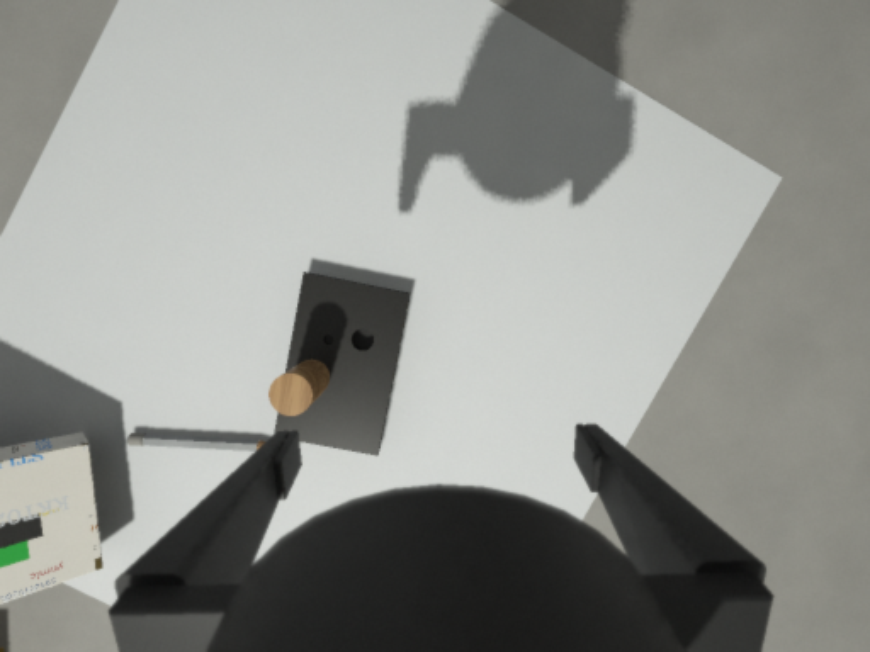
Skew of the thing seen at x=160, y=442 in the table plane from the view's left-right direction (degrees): 4
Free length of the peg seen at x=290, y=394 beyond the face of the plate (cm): 5
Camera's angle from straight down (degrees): 5
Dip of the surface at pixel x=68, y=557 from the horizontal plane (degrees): 39
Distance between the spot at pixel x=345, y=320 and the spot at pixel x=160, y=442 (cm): 13
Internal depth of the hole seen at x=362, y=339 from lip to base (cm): 1
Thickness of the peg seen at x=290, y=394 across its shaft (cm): 2
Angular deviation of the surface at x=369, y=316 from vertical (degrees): 90
